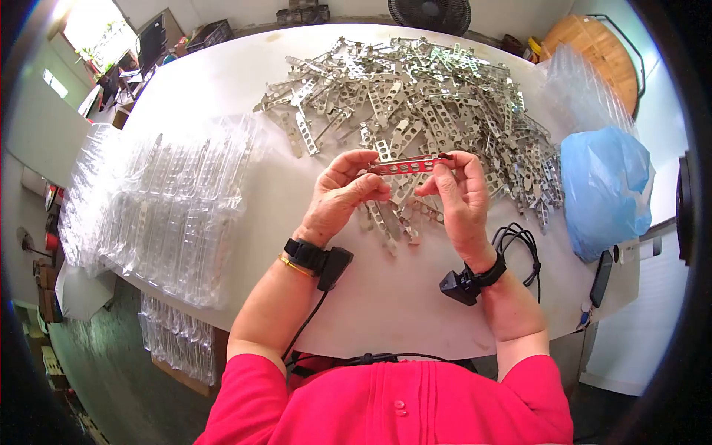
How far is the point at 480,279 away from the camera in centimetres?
26.4

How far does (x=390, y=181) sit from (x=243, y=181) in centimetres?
26.0

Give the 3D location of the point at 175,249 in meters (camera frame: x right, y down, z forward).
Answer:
(-0.313, 0.075, 0.324)

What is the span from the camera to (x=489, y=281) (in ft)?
0.838

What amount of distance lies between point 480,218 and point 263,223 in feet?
1.208

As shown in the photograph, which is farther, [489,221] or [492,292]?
[489,221]

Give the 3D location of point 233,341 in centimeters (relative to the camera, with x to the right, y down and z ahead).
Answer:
(-17.4, 20.3, 27.2)

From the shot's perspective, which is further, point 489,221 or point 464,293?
point 489,221

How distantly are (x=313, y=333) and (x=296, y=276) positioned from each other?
0.116m

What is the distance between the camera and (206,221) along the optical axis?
342 mm

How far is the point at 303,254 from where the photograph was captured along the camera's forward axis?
1.043ft

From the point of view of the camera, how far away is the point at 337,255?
331 millimetres

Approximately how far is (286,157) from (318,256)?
217 millimetres

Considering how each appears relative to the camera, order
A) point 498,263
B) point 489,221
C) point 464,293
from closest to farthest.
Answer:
point 498,263 < point 464,293 < point 489,221

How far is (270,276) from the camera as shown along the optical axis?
0.310 m

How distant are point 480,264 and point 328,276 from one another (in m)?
0.221

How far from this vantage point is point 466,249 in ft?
0.866

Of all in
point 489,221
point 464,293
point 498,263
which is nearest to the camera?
point 498,263

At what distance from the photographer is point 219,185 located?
0.348 meters

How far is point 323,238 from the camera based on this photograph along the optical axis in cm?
33.8

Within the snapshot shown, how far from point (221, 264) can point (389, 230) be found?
0.976 ft

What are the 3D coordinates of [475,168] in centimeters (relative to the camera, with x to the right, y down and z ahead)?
(16.2, -5.1, 25.2)
